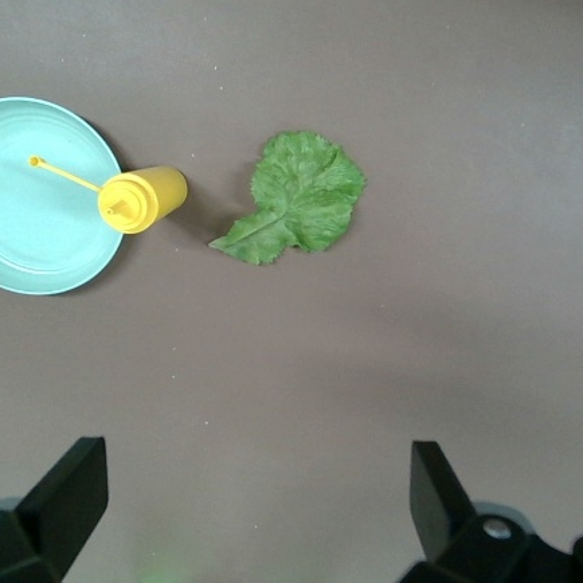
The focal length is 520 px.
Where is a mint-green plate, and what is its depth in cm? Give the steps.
Location: (18, 223)
Opposite edges: (20, 98), (28, 293)
Span in the image = √((28 − 20)² + (293 − 98)²) = 195 px
Actual span ≈ 19.6 cm
Distance from the camera = focal length × actual span / span in the image = 520 × 19.6 / 195 = 52.3 cm
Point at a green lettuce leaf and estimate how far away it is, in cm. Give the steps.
Location: (308, 186)
Opposite edges: (262, 264), (331, 142)
Span in the image = √((331 − 262)² + (264 − 142)²) = 140 px
Actual span ≈ 14.6 cm
Distance from the camera = focal length × actual span / span in the image = 520 × 14.6 / 140 = 54.2 cm
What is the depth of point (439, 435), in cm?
61.1
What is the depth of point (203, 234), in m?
0.555
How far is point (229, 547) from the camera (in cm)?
64.1
